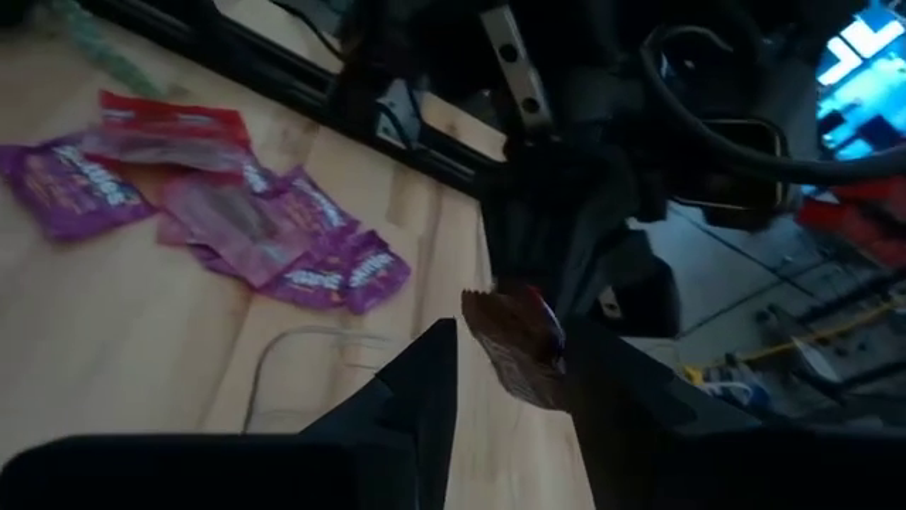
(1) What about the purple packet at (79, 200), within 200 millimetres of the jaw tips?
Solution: No
